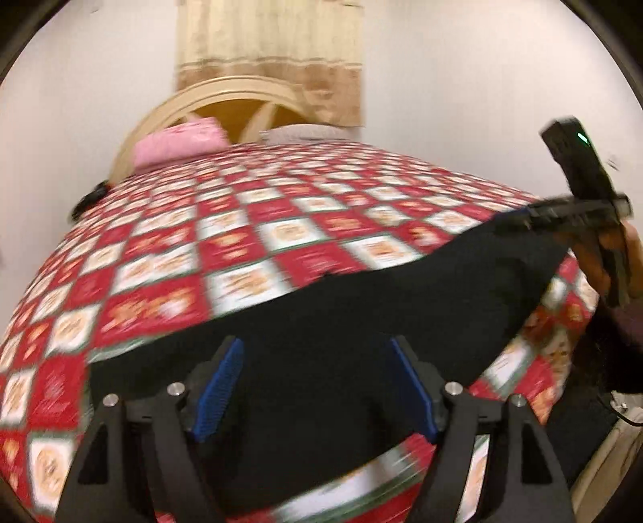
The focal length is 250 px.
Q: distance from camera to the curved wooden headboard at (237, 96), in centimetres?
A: Roughly 129.7 centimetres from the viewpoint.
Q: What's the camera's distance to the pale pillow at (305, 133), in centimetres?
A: 137.3 centimetres from the camera.
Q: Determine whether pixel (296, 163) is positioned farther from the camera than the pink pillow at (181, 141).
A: no
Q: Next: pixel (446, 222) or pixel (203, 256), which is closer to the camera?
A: Pixel (203, 256), by the look of it.
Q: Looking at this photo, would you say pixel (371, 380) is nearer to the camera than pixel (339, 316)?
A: yes
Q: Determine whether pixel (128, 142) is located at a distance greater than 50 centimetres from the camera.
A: yes
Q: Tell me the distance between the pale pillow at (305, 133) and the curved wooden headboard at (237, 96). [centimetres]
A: About 57.0 centimetres, straight-line.
